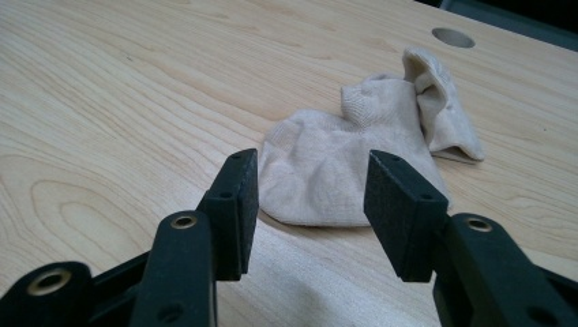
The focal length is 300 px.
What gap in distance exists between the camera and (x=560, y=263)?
6.06 inches

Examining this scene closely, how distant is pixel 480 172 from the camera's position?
193 millimetres

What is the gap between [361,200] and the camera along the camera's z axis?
0.150 metres

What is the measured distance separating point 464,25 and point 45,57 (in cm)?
44.4

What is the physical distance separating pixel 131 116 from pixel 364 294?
0.170 meters

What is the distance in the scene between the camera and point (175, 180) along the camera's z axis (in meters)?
0.159

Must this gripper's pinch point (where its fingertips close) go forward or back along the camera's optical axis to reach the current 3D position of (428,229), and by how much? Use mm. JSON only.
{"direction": "back", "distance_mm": 38}

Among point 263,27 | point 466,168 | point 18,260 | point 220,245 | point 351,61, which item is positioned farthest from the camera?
point 263,27

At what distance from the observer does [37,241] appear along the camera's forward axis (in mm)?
129

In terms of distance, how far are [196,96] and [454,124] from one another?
0.175 metres

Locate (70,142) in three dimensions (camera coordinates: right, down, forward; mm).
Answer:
(-125, -12, 168)

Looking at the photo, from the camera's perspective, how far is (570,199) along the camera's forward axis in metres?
0.187

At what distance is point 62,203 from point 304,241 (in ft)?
0.389

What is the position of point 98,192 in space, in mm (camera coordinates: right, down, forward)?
(-96, 15, 149)

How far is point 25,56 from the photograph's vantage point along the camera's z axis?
217 mm

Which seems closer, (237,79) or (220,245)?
(220,245)

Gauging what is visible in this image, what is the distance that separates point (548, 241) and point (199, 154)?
0.662 ft

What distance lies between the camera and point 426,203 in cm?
7.2

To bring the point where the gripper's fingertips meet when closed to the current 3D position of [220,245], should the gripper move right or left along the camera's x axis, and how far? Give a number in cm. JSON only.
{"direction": "left", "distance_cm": 2.6}

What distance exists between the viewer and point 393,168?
0.090 m

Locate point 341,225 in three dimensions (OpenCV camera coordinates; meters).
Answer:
(0.026, 0.031, 0.147)

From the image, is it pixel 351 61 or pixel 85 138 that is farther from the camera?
pixel 351 61

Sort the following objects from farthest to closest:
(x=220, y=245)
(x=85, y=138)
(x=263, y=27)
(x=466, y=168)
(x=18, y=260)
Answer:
1. (x=263, y=27)
2. (x=466, y=168)
3. (x=85, y=138)
4. (x=18, y=260)
5. (x=220, y=245)

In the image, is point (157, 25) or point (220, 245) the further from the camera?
point (157, 25)

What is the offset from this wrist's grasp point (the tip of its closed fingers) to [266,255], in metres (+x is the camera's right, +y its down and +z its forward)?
(-0.019, 0.036, 0.025)

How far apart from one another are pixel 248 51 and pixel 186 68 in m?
0.060

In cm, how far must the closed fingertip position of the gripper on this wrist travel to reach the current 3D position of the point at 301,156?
6.0
